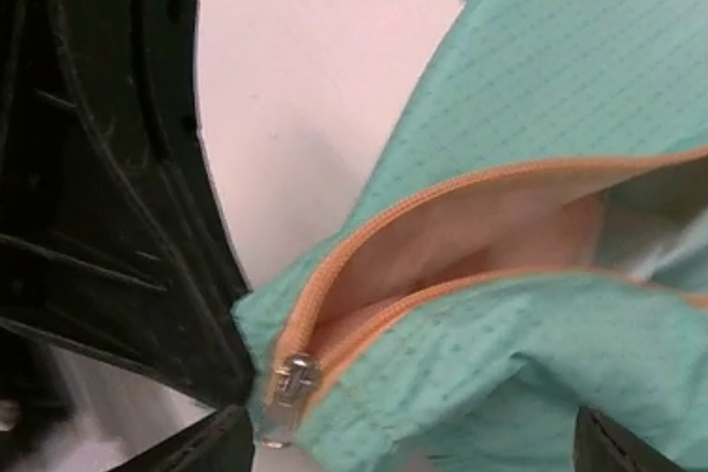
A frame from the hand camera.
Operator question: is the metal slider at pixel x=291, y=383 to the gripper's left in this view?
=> yep
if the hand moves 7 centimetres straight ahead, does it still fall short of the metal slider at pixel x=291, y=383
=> nope
